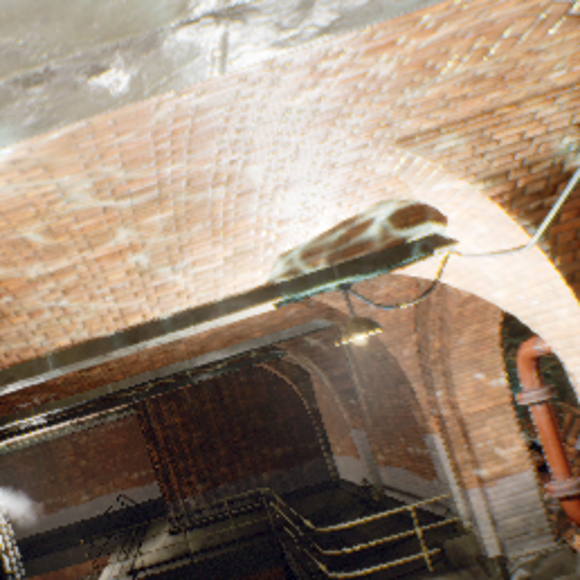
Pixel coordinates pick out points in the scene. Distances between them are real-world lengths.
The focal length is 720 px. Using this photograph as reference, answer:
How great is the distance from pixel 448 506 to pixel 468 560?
2.97 ft

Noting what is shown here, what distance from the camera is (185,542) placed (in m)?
19.2

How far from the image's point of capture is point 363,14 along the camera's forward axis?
5.68ft

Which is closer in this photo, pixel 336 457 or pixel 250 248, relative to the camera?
pixel 250 248

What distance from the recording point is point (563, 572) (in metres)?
10.4

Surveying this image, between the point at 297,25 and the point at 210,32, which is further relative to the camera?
the point at 297,25

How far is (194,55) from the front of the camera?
1.59 meters

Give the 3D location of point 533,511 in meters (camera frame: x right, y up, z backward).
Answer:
(3.30, -3.17, -10.64)

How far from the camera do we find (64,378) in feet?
32.1

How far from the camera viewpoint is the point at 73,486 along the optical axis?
94.8ft

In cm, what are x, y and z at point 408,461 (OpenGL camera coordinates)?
(208, -325, -1370)

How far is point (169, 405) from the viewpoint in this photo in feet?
66.9

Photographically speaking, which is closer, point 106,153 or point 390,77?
point 106,153

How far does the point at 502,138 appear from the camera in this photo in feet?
16.6

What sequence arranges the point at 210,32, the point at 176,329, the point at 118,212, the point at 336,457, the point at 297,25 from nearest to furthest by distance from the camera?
the point at 210,32
the point at 297,25
the point at 118,212
the point at 176,329
the point at 336,457

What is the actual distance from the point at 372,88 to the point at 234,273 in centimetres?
239

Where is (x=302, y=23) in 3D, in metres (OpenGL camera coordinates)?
(0.00, 0.55, -1.65)

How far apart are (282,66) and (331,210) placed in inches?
106

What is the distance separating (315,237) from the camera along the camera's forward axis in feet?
18.6

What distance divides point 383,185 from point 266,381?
1608cm

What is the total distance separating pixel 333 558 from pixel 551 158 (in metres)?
10.9

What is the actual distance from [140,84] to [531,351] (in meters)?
6.85

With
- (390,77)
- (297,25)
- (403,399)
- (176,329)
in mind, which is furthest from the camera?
(403,399)
